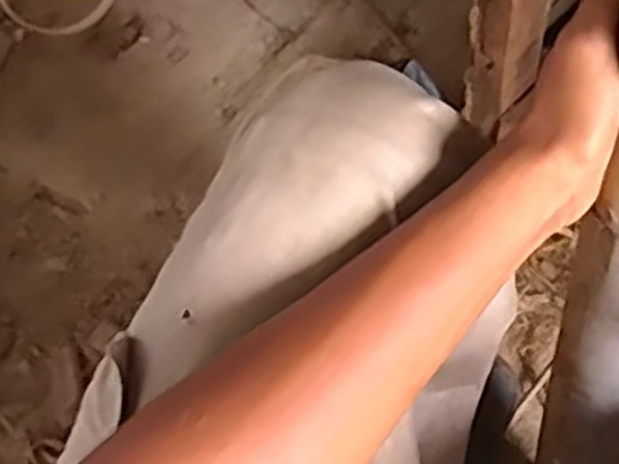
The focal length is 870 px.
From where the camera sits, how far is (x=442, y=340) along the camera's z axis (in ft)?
1.236

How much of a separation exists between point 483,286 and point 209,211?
130mm

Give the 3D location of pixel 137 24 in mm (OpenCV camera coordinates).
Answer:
(-194, -242, 1025)

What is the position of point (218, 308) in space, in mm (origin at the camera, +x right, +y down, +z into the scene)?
(-37, 32, 393)

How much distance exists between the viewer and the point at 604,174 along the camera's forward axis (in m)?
0.397

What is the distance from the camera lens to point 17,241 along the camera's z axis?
964mm

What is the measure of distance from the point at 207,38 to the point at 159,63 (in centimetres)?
6.2

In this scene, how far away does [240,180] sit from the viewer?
1.330ft

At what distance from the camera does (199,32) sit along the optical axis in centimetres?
102.4

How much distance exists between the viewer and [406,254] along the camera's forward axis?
1.206ft

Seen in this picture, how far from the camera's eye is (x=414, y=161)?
1.297ft

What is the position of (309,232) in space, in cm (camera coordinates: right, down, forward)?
(0.2, -0.1, 38.8)

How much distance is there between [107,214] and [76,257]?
5.3 centimetres

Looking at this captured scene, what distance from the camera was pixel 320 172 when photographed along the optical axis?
0.386 meters

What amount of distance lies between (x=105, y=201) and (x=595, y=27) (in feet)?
2.244

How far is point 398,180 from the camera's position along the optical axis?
390 millimetres

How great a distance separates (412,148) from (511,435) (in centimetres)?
46.8
